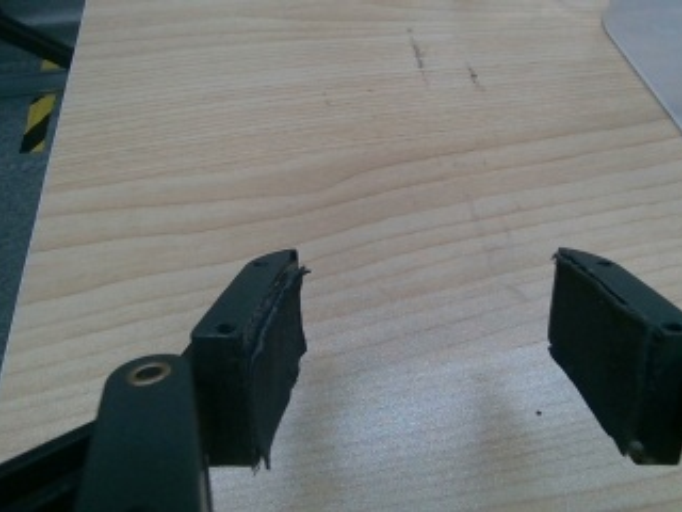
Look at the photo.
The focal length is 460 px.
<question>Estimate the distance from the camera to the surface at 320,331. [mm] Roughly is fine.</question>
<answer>Approx. 151 mm</answer>
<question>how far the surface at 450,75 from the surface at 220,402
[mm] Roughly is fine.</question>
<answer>Approx. 191 mm</answer>
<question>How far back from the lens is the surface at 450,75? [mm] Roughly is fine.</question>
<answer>Approx. 214 mm</answer>
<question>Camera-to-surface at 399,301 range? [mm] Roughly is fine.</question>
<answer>Approx. 155 mm</answer>
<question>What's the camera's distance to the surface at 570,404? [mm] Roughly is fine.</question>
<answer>Approx. 132 mm</answer>
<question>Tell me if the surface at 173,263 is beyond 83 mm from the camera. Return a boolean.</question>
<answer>True</answer>
